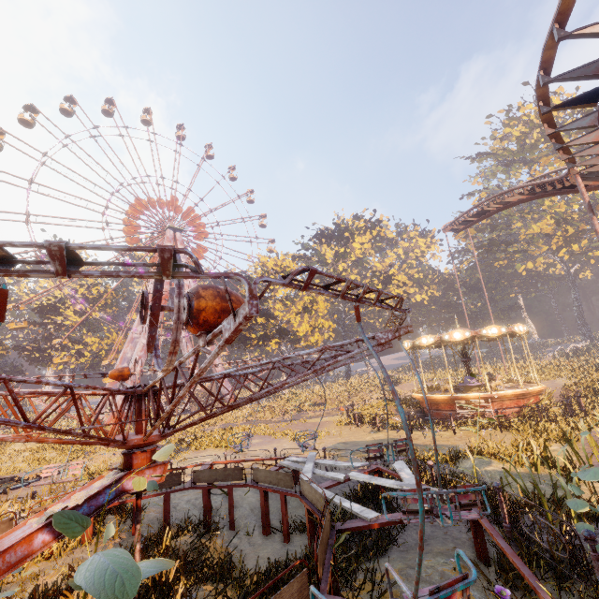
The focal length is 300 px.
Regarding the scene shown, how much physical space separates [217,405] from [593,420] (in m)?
40.1

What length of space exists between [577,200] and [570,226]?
5325mm

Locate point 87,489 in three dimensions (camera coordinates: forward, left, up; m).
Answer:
(4.82, 3.41, -3.07)

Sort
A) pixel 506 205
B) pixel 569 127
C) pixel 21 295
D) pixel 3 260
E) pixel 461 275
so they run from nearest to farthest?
1. pixel 3 260
2. pixel 569 127
3. pixel 506 205
4. pixel 461 275
5. pixel 21 295

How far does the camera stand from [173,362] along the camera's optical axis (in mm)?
2182

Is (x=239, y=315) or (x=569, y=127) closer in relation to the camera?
(x=239, y=315)

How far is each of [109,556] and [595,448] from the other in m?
13.6

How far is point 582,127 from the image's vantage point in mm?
7805

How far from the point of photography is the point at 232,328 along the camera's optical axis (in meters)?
2.02

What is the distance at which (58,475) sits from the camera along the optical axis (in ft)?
50.3

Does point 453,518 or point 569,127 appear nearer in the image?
point 453,518

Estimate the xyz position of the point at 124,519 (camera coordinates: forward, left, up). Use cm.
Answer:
(821, 481, -604)

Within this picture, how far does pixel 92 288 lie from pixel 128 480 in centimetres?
4917

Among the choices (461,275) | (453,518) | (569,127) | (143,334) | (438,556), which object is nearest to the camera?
(453,518)

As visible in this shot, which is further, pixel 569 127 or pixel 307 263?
pixel 307 263

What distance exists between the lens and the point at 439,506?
12.3ft

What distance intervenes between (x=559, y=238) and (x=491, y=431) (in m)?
43.5

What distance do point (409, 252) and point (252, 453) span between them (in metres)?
65.5

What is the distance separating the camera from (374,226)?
53.3 m

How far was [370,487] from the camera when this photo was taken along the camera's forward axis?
332 inches

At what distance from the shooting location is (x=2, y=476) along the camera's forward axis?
54.1 ft

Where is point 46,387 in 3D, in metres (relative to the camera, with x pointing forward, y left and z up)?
(70.25, 59.38, -20.53)

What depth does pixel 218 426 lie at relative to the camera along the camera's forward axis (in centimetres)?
2941
